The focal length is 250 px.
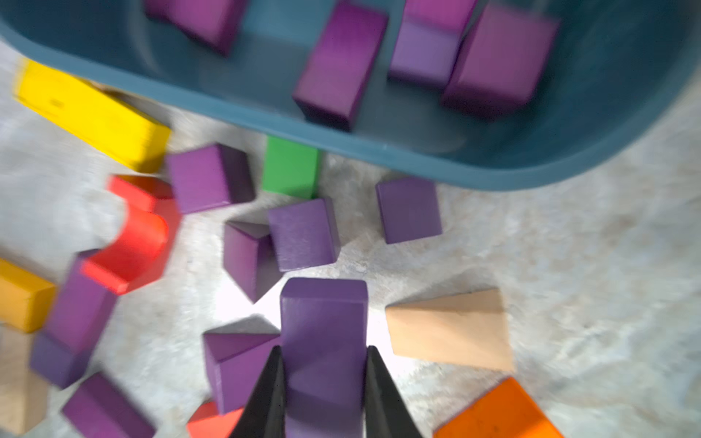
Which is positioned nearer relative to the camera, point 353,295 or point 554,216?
point 353,295

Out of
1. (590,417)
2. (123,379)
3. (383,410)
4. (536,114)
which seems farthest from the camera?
(123,379)

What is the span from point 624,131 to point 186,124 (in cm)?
19.0

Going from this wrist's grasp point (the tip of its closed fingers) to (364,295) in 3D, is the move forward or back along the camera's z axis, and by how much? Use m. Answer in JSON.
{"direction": "back", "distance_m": 0.018}

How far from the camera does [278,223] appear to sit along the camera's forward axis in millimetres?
119

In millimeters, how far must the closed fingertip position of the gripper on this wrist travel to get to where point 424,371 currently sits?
81

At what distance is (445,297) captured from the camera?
0.451 ft

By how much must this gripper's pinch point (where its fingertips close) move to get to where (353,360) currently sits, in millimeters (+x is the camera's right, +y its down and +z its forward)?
(5, -9, -17)

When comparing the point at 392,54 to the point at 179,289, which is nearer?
the point at 392,54

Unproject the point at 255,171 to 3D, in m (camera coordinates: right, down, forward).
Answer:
(-0.047, -0.026, 0.147)

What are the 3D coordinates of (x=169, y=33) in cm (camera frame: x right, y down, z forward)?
(-9.7, -10.1, 14.4)

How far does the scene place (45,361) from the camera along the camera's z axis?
0.524ft

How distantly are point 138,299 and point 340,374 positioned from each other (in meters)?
0.155

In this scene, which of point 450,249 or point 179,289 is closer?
point 450,249

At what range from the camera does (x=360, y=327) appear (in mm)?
76

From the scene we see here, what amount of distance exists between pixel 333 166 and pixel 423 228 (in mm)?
58

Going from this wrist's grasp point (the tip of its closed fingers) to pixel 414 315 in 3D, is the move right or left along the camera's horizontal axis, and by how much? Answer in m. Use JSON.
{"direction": "right", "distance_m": 0.042}

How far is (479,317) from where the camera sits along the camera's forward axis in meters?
0.125

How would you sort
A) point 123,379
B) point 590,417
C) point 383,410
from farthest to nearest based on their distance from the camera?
point 123,379 > point 590,417 > point 383,410

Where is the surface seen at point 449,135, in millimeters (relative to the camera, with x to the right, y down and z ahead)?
(60, -41, 129)

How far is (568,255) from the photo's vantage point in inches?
5.08

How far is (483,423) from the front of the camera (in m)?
0.133

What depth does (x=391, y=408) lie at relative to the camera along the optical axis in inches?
2.54

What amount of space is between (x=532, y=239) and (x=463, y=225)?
0.118 ft

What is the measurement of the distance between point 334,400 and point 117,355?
17.5cm

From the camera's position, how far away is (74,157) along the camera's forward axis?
16.2 cm
